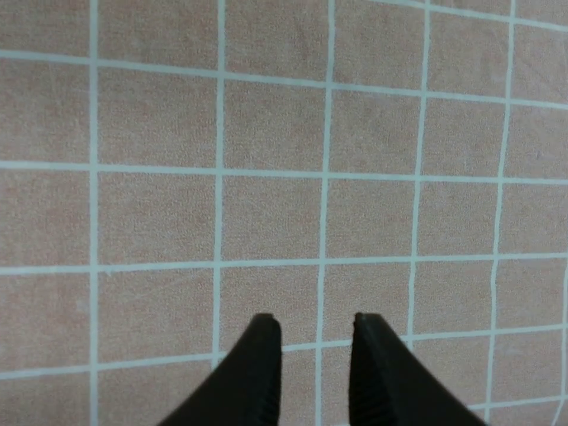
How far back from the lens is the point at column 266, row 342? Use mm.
98mm
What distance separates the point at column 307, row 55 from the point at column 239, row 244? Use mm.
86mm
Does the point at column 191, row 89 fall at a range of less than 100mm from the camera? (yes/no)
no
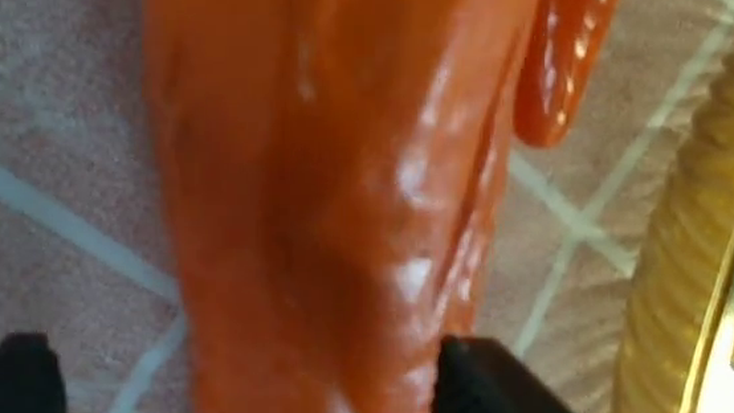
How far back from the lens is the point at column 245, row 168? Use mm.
122mm
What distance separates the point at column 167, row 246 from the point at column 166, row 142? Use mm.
24mm
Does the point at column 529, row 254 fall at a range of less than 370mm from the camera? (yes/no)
yes
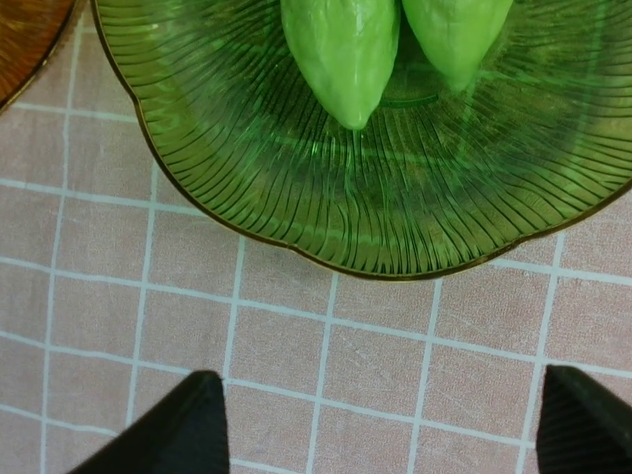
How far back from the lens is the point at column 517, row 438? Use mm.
283mm
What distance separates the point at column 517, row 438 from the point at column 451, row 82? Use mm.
162mm
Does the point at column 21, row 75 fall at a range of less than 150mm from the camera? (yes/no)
no
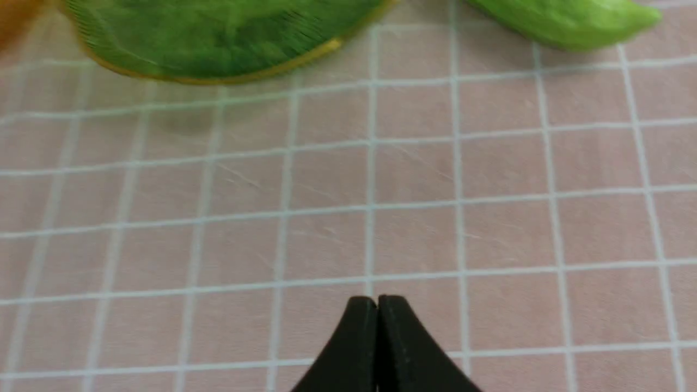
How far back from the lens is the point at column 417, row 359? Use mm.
85mm
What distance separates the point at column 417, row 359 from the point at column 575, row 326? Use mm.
205mm
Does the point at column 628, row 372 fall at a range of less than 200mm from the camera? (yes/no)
no
